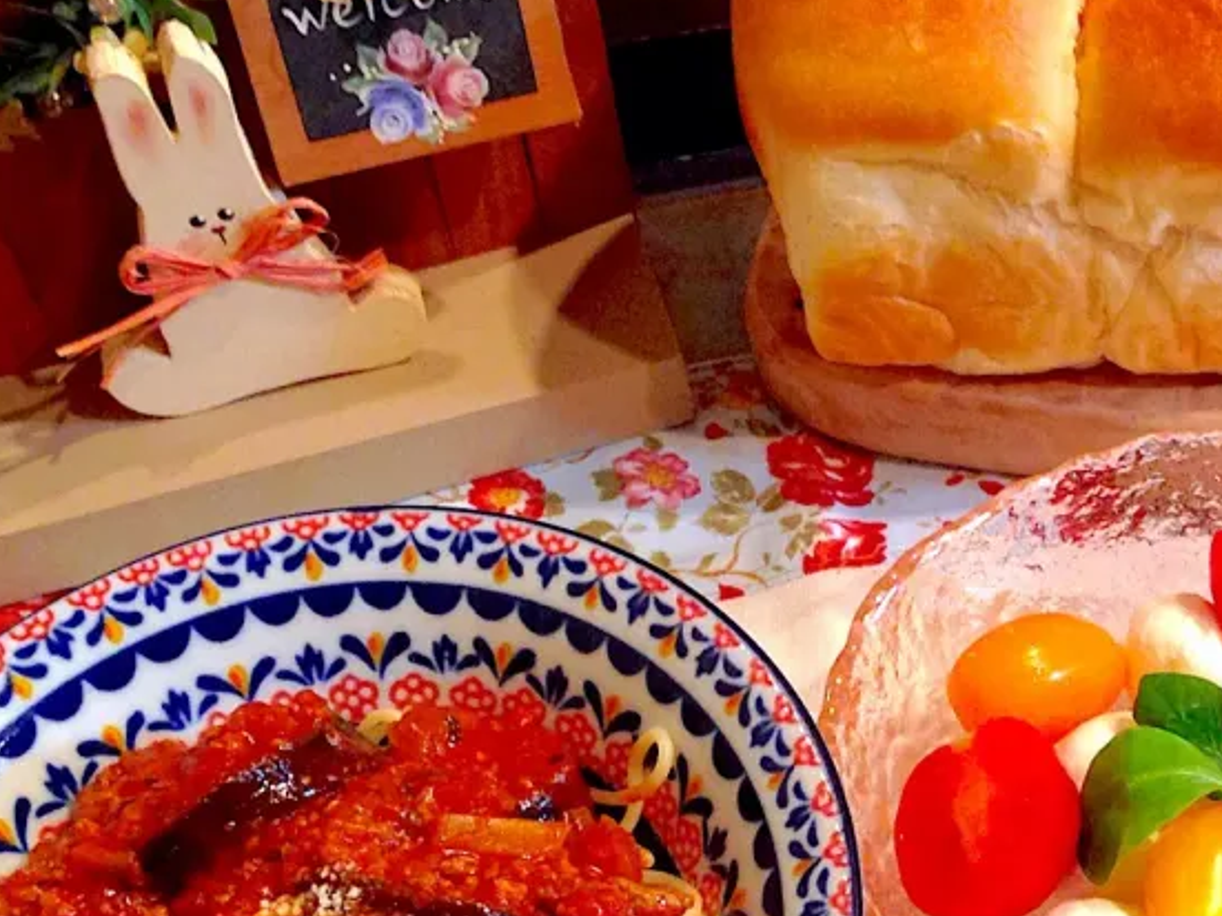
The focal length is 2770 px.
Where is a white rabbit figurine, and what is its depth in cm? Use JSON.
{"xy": [211, 231], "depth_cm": 56.2}
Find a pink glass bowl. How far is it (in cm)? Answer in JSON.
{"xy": [1163, 553], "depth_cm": 53.2}
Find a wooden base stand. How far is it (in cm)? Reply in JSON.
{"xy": [276, 451], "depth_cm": 57.1}
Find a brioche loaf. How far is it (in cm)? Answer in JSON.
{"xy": [1081, 80], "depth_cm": 53.7}
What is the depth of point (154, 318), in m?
0.56
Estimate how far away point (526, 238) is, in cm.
60.9
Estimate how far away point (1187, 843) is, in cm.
44.9
